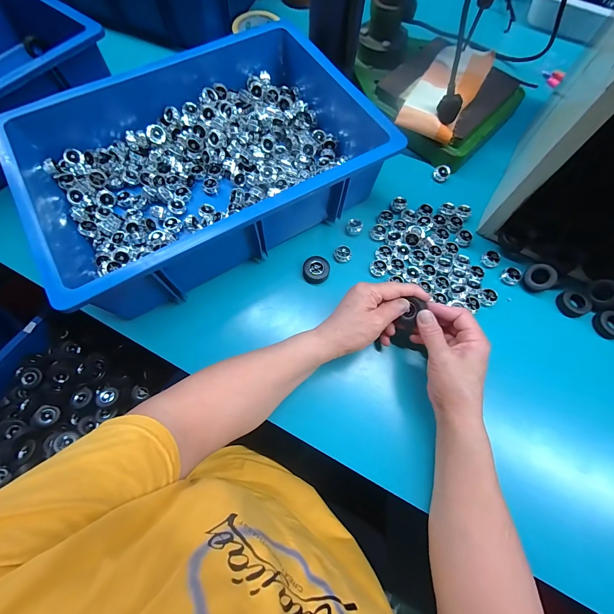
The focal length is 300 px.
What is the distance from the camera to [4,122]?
1.249 ft

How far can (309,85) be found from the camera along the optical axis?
0.498 metres

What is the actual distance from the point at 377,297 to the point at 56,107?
51.7 cm

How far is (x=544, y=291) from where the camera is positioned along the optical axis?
427 millimetres

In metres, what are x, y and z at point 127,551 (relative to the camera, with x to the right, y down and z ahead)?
(-0.112, 0.153, 0.186)

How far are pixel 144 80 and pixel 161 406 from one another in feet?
1.530

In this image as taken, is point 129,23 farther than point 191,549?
Yes

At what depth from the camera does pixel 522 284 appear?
43.0 centimetres

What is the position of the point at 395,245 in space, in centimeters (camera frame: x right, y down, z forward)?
(13.0, -9.1, 43.8)

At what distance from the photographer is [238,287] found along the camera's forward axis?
1.391ft

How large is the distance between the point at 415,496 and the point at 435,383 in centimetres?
13.1

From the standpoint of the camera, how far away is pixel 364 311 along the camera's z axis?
32.8 cm

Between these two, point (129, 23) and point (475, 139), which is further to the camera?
point (129, 23)

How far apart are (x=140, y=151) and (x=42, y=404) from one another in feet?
1.585

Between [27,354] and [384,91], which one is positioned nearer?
[384,91]

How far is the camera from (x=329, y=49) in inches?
18.18

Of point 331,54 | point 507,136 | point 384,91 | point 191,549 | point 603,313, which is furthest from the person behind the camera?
point 507,136

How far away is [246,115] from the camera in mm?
479

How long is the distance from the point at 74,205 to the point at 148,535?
1.421 feet

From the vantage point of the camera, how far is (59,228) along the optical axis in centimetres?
39.9

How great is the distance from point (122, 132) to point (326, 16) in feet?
1.178

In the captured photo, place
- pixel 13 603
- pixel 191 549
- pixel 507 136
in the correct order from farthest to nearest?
pixel 507 136 → pixel 191 549 → pixel 13 603

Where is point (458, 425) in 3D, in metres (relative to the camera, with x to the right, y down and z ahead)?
(0.152, 0.118, 0.301)
